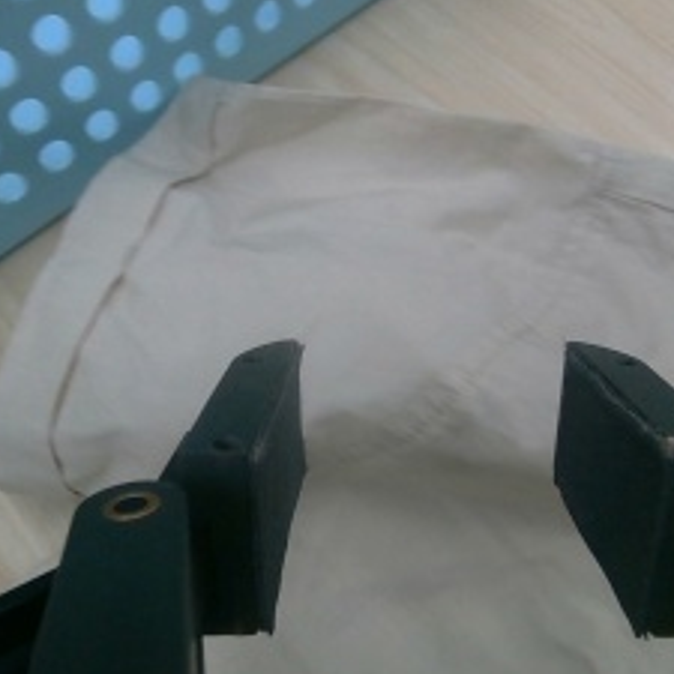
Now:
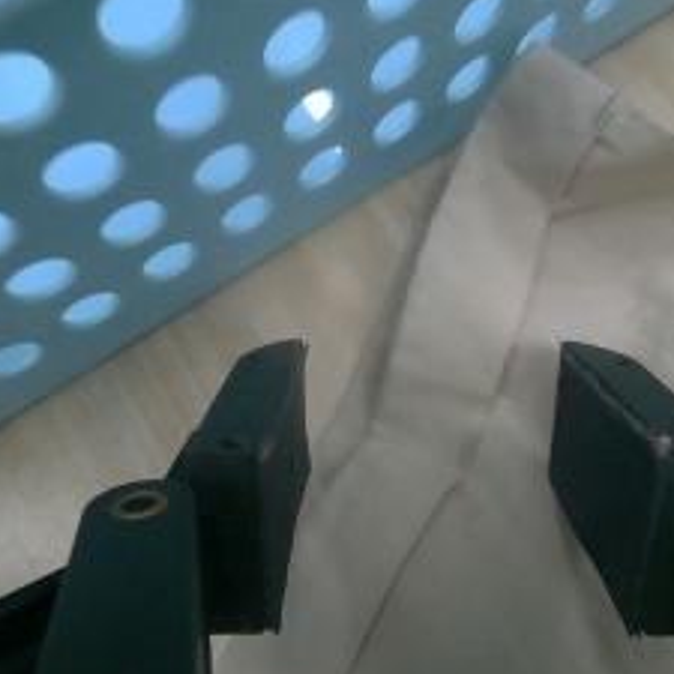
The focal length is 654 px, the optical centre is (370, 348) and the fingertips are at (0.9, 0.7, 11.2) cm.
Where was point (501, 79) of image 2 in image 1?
[170, 102]
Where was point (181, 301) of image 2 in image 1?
out of view
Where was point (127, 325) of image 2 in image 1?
out of view
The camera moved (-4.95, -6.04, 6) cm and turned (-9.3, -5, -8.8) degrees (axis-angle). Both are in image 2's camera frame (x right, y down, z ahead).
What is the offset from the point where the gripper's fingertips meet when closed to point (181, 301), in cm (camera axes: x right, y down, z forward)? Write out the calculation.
Match in image 1: out of view, so can't triangulate
Estimated depth ≈ 12.3 cm
Right of the camera = (x - centre x) · depth / focal length = (181 - 370) · 12.3 / 654 = -3.6 cm
Down from the camera = (y - centre y) · depth / focal length = (301 - 348) · 12.3 / 654 = -0.9 cm
From the fingertips = (right, down, depth) - fingertips = (-3.6, -0.9, 12.3) - (0.9, 0.7, 11.2) = (-4.5, -1.6, 1.1) cm
If I closed now, would that point be between the fingertips? no
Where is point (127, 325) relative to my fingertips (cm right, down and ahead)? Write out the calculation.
Match in image 1: out of view, so can't triangulate
Estimated depth ≈ 11.8 cm
Right of the camera = (x - centre x) · depth / focal length = (127 - 370) · 11.8 / 654 = -4.4 cm
Down from the camera = (y - centre y) · depth / focal length = (325 - 348) · 11.8 / 654 = -0.4 cm
From the fingertips = (right, down, depth) - fingertips = (-4.4, -0.4, 11.8) - (0.9, 0.7, 11.2) = (-5.3, -1.1, 0.6) cm
If I closed now, would that point be between the fingertips? no
